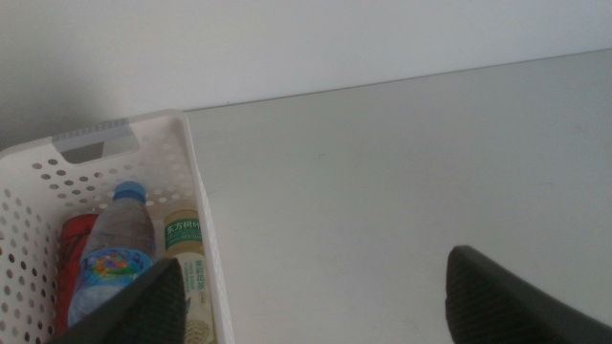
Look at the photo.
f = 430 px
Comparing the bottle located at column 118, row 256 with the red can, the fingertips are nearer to the bottle.
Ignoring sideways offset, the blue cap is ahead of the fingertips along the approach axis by 31.4 cm.
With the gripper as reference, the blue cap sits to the left.
